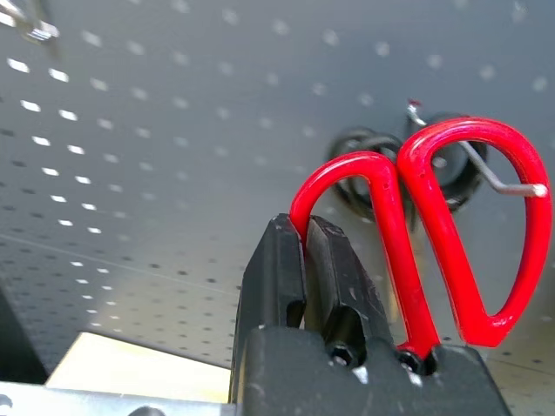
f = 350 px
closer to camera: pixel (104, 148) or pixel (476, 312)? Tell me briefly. Looks like pixel (476, 312).
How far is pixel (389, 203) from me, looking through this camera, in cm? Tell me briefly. Estimated at 10.3 centimetres.
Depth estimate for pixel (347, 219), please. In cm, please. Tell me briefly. 19.4 centimetres.
